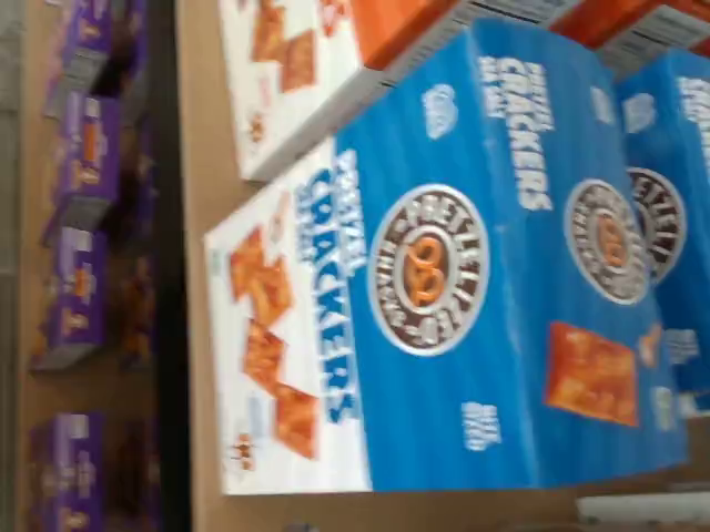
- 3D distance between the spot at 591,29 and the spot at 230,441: 10.0 in.
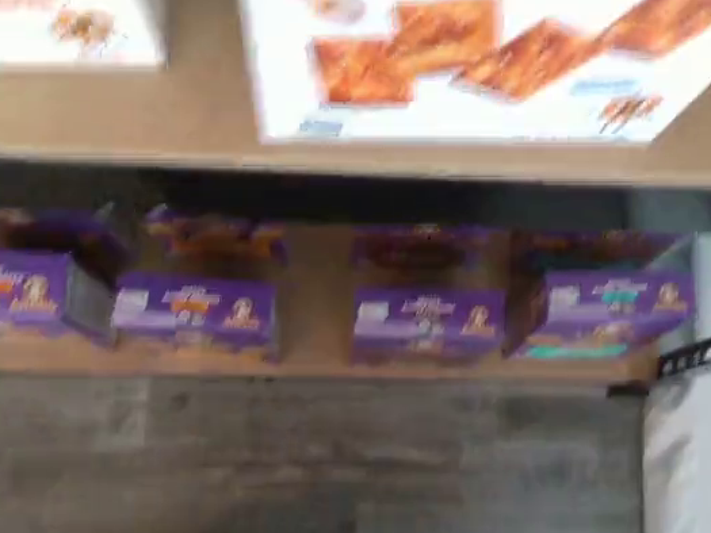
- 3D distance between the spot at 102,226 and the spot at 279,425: 12.7 in.
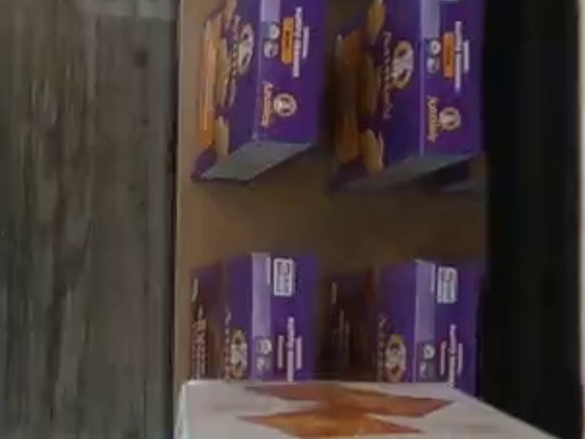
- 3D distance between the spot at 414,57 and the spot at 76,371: 16.0 in.
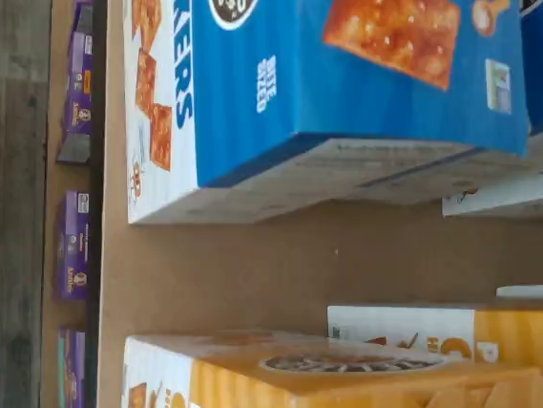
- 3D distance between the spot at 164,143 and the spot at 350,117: 5.0 in.
